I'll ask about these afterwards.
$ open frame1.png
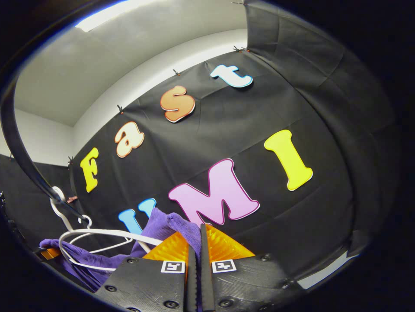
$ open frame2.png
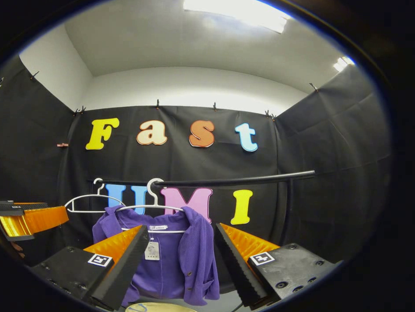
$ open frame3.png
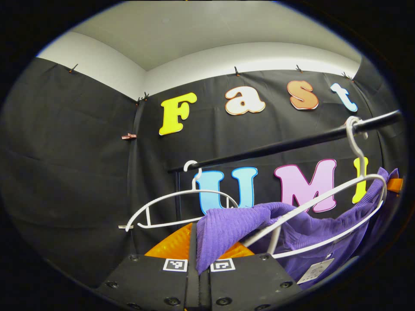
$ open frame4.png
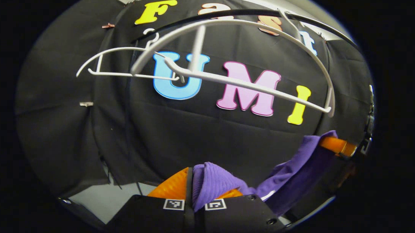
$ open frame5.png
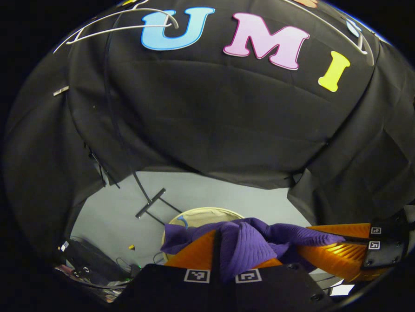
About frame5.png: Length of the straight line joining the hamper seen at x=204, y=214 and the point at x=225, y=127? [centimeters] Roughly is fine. They're about 51 centimetres apart.
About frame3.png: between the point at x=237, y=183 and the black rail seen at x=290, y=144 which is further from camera My answer is the point at x=237, y=183.
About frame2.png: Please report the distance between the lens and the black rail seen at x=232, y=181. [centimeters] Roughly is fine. Approximately 31 centimetres.
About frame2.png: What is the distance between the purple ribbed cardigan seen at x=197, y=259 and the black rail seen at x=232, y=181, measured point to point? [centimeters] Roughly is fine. About 33 centimetres apart.
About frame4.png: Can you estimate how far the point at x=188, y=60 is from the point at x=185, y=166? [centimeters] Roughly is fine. It comes to 79 centimetres.
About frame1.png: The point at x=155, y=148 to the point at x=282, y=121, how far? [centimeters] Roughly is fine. It's about 65 centimetres.
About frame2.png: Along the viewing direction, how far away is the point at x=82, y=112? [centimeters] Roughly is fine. Somewhere near 87 centimetres.
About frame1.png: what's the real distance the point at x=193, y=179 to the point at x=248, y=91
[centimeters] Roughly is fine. Roughly 59 centimetres in a straight line.
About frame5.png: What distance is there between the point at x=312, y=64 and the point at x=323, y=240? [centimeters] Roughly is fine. Estimated: 70 centimetres.
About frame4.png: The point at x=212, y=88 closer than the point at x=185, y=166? Yes
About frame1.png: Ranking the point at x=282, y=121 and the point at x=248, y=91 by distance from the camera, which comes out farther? the point at x=248, y=91
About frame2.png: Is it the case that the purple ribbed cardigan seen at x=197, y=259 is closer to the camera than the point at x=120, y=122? Yes
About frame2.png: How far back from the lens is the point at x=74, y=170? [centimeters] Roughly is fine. Roughly 71 centimetres from the viewpoint.
